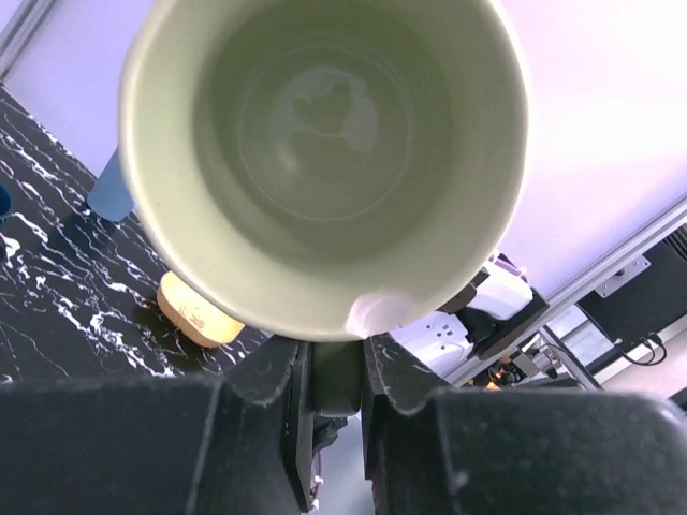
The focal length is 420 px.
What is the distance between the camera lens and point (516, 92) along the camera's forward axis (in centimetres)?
9.2

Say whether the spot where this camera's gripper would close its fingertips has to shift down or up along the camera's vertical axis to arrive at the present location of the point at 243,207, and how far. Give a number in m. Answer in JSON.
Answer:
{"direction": "up", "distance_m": 0.036}

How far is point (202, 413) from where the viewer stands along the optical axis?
0.036 meters

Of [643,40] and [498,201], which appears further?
[643,40]

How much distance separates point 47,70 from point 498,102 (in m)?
0.928

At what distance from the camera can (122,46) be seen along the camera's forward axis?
0.731 metres

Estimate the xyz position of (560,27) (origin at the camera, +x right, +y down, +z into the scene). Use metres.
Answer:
(0.354, -0.384, 0.679)

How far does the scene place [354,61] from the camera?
126mm

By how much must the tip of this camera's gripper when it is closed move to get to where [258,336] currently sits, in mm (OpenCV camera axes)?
(-159, 120, 627)

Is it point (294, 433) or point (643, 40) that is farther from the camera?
point (643, 40)

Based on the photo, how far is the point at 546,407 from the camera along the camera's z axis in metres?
0.033

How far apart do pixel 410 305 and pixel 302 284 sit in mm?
32

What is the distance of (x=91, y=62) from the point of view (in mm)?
743

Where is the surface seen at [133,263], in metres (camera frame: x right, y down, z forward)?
(-0.329, 0.003, 0.649)

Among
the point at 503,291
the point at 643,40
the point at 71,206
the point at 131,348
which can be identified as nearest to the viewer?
the point at 503,291

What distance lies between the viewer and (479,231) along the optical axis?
105 mm

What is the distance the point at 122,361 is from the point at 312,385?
47.6cm

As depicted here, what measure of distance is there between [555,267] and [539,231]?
8.4 centimetres

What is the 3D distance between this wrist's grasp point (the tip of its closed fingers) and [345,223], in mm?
33

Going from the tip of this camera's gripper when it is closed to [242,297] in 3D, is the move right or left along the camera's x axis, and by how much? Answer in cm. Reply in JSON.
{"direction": "left", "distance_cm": 2.4}

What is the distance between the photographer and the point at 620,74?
27.42 inches

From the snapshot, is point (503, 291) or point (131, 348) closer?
point (503, 291)

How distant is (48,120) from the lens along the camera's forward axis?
2.551 feet

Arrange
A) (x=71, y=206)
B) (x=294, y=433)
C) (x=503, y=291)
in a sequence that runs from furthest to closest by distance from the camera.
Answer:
1. (x=71, y=206)
2. (x=503, y=291)
3. (x=294, y=433)

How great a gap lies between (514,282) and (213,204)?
0.433 meters

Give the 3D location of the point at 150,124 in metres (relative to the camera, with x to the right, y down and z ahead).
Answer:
(-0.044, -0.031, 0.094)

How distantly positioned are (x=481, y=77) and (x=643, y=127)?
2.660 feet
